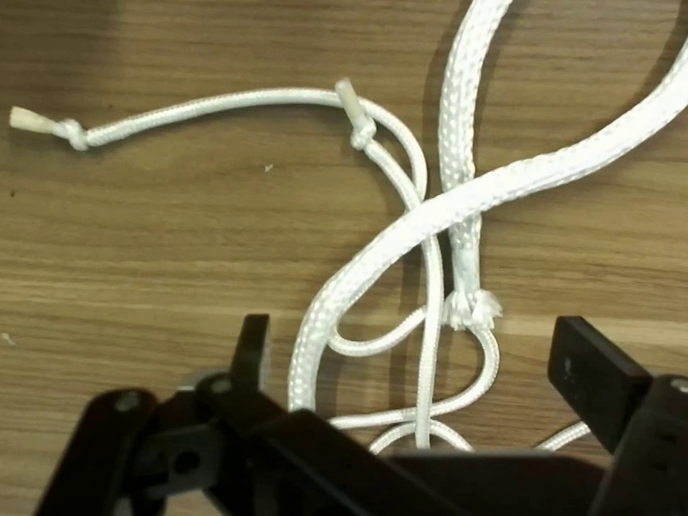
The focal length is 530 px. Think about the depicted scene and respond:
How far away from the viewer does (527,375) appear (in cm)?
27.4

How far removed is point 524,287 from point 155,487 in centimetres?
19.8

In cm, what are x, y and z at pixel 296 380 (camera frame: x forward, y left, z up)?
(25.1, 2.3, -5.9)

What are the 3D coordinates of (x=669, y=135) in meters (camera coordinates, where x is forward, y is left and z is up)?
(0.236, -0.139, 0.053)

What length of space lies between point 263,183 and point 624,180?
160mm

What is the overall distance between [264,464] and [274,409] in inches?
0.56

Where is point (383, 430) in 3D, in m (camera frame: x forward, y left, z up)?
(0.279, -0.020, -0.091)

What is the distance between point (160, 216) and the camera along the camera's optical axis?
0.775 feet

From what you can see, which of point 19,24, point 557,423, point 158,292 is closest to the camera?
point 19,24

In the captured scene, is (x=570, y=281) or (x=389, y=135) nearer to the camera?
(x=389, y=135)

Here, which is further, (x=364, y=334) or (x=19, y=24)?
(x=364, y=334)

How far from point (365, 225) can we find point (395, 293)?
0.123 feet

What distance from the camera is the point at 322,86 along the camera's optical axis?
221mm

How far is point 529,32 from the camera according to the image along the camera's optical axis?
21.8 centimetres

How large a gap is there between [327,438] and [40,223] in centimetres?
20.5

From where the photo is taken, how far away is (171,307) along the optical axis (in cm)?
25.2

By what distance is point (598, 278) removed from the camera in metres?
0.257

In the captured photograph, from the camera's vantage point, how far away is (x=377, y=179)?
0.773 feet

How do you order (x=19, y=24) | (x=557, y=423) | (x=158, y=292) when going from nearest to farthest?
(x=19, y=24) < (x=158, y=292) < (x=557, y=423)

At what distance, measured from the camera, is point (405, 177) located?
0.751ft

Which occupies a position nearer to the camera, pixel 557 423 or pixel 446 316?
pixel 446 316

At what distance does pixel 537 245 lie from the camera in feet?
0.821

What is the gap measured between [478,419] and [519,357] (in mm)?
41
